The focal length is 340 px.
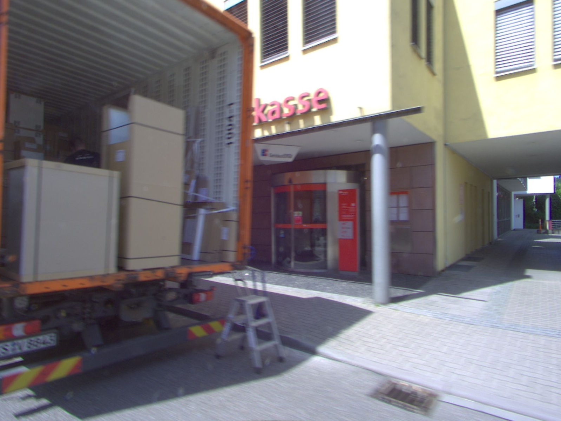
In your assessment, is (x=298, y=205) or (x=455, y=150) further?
(x=298, y=205)

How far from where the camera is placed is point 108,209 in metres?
3.02

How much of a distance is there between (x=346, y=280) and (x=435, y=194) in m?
2.79

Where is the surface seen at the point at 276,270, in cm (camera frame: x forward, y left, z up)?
(917, 12, -155)

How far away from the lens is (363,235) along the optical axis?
9379 millimetres

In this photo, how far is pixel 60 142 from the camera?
7.36 m

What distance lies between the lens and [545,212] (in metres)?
36.3

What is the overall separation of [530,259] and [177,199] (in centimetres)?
1184

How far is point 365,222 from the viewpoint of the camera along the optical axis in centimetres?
934

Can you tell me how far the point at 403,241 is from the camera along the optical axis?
8.43m

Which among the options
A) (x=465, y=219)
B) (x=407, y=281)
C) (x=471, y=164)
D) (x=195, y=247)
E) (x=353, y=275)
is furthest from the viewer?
(x=471, y=164)

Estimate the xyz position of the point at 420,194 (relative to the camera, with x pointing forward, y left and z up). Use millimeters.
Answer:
(8257, -3297, 358)

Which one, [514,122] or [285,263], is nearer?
[514,122]

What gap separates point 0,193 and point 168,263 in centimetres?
156

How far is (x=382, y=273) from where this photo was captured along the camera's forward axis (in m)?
5.84

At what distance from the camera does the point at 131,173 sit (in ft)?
10.5

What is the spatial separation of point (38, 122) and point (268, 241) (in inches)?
264

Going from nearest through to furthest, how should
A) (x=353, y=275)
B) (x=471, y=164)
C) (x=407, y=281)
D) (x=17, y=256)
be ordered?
(x=17, y=256)
(x=407, y=281)
(x=353, y=275)
(x=471, y=164)

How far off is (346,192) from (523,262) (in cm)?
637

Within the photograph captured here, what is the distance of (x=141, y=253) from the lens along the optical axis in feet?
10.8

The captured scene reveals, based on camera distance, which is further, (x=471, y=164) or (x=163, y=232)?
(x=471, y=164)

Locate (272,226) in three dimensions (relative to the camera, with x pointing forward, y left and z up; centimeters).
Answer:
(978, 24, -43)

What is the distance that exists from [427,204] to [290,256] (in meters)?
4.55
